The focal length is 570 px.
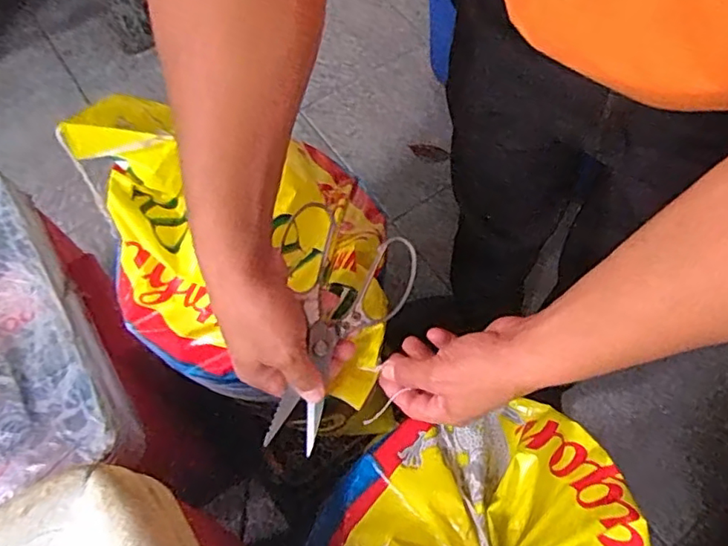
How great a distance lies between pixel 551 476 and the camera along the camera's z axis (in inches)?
17.41

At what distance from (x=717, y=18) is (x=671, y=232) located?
113mm

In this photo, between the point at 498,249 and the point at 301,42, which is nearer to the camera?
the point at 301,42

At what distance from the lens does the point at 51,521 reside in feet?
1.197

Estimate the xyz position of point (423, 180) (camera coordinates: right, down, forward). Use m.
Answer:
(0.144, -0.219, 1.329)

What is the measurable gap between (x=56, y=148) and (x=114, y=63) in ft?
0.907

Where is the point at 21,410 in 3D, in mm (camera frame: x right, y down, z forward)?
(-344, 140, 615)

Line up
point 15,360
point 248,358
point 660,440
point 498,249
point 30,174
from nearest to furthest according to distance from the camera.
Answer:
point 248,358
point 15,360
point 498,249
point 660,440
point 30,174

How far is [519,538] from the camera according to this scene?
1.359ft

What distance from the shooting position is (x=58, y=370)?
2.064 ft

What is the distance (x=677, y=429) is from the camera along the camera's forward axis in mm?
991

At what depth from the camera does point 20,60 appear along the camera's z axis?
1570 millimetres

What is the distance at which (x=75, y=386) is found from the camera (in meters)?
0.619

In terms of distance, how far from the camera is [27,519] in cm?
36.5

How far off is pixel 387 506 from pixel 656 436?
2.493 ft

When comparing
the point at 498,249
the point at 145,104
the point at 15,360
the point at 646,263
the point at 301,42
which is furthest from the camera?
the point at 498,249

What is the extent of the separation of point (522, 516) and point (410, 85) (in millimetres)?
1217

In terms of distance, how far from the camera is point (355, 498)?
0.482 meters

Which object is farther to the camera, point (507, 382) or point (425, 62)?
point (425, 62)

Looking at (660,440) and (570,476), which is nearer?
(570,476)

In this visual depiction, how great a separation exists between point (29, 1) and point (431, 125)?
1185mm

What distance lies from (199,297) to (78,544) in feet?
0.856

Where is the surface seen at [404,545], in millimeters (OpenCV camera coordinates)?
(32, 209, 433)
